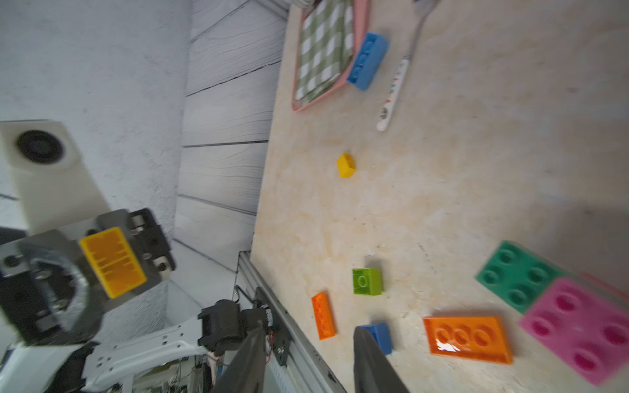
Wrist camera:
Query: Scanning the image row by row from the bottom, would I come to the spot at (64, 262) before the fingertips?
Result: No
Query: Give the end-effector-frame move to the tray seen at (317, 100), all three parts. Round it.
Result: Right: 1 centimeter, up: 7 centimeters, forward: 42 centimeters
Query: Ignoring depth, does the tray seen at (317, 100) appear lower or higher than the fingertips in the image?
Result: Higher
